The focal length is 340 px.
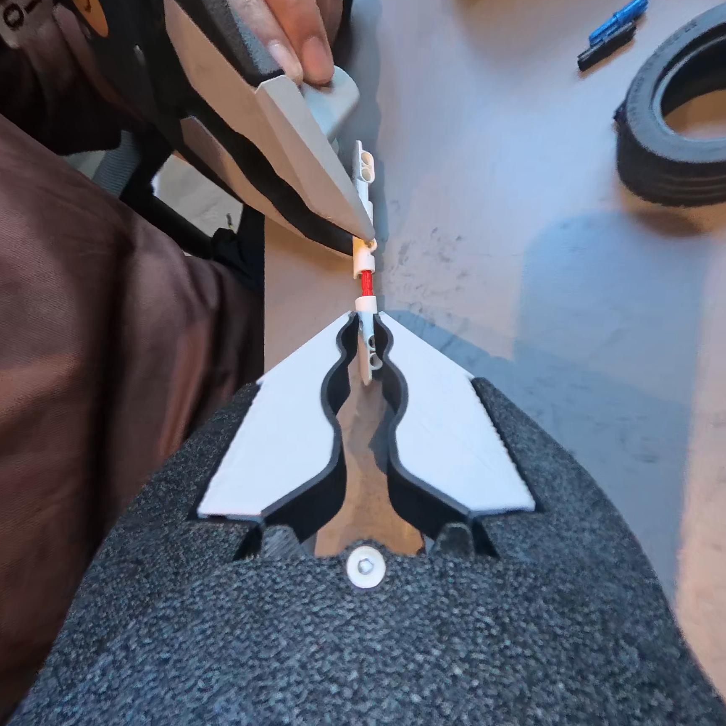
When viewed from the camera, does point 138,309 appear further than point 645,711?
Yes

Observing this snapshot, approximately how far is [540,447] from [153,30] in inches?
7.56

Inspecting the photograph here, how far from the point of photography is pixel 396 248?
152mm

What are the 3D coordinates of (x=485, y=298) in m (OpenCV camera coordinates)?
(0.047, -0.025, 0.128)

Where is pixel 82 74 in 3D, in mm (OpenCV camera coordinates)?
(-229, -238, 273)

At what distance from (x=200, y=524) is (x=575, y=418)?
10.9cm

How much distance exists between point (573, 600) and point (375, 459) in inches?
4.03

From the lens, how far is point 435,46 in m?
0.15

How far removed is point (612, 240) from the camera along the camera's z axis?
10.6cm

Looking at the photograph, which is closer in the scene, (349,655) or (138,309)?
(349,655)

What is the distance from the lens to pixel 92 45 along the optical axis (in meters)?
0.15

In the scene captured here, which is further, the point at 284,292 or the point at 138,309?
the point at 138,309

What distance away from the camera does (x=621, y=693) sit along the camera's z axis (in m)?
0.04

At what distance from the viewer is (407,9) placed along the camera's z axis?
161 millimetres

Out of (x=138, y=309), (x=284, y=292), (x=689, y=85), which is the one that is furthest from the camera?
(x=138, y=309)

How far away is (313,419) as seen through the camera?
8.4 cm

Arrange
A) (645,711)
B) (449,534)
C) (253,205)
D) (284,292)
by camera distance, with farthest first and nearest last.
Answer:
(284,292) → (253,205) → (449,534) → (645,711)

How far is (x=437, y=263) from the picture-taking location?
0.14 m

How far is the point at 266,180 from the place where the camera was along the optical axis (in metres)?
0.15

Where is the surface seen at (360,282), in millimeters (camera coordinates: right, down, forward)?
(-1, -39, 162)

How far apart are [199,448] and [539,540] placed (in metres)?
0.07

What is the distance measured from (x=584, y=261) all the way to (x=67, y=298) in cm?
27.9

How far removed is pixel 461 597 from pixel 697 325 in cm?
10.2
